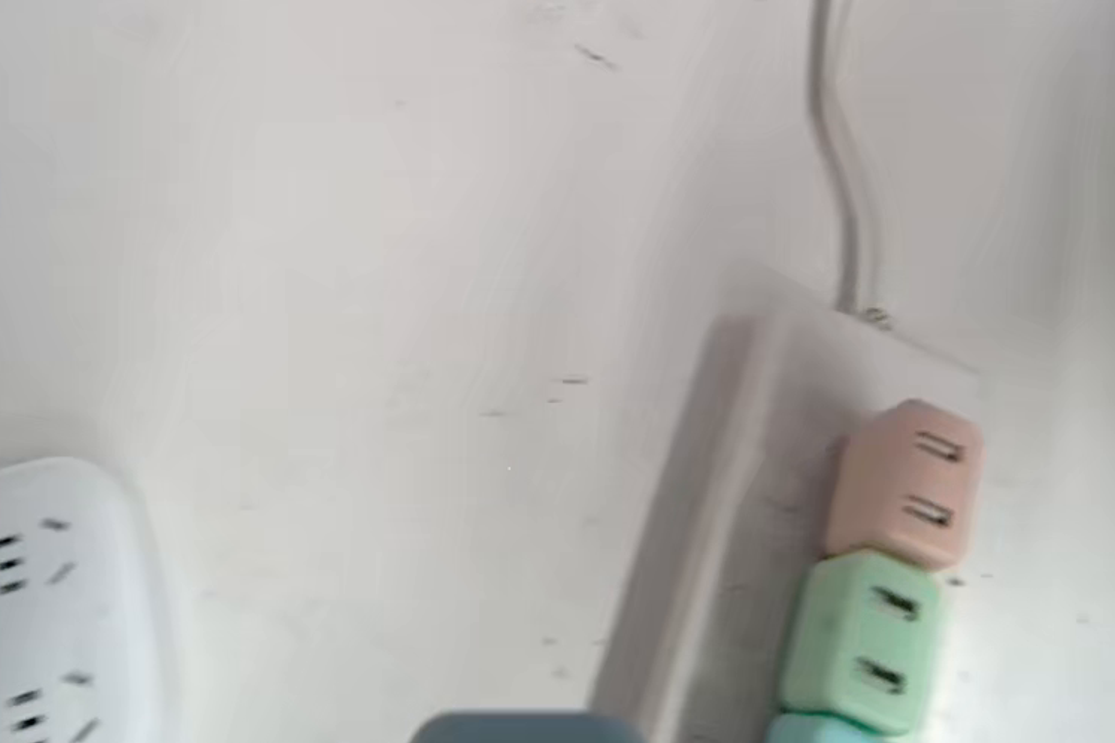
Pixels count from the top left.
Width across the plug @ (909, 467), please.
0.037 metres
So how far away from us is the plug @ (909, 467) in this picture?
0.279 metres
